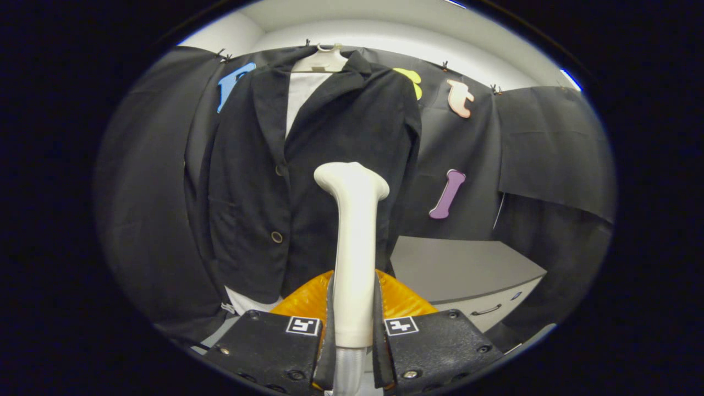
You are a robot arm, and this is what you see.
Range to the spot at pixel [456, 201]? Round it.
83 centimeters
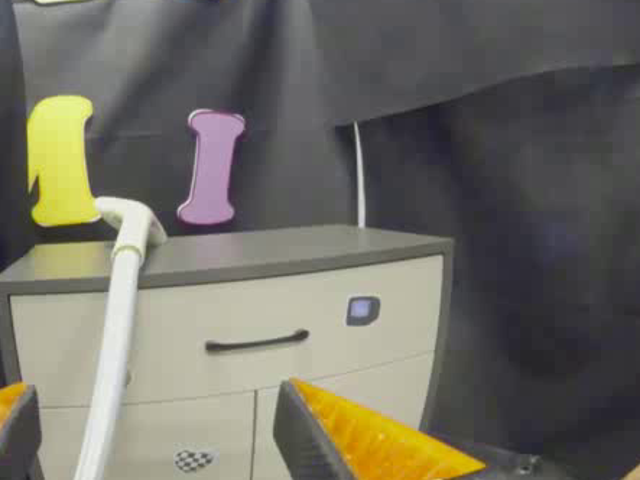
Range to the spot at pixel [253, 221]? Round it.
113 centimeters
